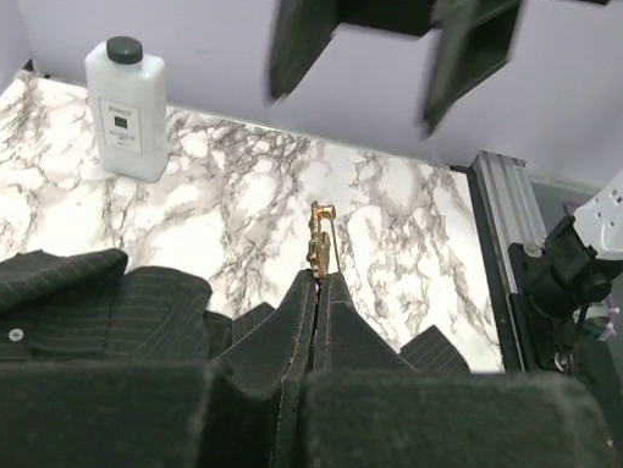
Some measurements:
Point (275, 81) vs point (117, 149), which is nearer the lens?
That's point (275, 81).
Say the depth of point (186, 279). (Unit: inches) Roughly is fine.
Close to 21in.
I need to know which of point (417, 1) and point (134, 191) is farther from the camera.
Point (134, 191) lies farther out.
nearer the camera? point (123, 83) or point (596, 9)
The closer one is point (123, 83).
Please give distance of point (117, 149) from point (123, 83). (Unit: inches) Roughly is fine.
About 4in apart.
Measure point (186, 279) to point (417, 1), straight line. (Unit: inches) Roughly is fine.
16in
